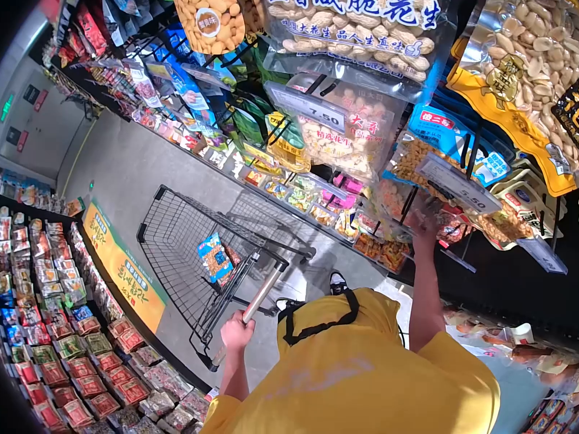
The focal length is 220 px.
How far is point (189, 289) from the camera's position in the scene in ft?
3.025

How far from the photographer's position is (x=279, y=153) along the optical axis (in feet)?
2.424

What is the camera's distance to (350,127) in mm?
319

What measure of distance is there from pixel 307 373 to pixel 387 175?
39.0 centimetres

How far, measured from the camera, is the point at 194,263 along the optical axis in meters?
1.139

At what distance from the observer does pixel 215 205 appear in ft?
5.267

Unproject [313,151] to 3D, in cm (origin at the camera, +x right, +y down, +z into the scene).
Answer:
(4.8, -13.3, 43.5)

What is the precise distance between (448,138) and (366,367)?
342 millimetres

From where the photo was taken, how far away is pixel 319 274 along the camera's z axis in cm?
139.5

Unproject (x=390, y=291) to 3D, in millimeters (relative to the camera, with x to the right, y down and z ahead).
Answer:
(634, 478, 1253)

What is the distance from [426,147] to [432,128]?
45mm

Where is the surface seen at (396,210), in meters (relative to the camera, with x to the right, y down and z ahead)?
(0.300, -0.018, 0.576)

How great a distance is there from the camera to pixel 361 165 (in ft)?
1.378

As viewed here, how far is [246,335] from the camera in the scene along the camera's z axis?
0.551 m

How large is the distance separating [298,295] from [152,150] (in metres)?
1.883

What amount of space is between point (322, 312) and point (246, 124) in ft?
1.961

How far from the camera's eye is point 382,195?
2.016ft
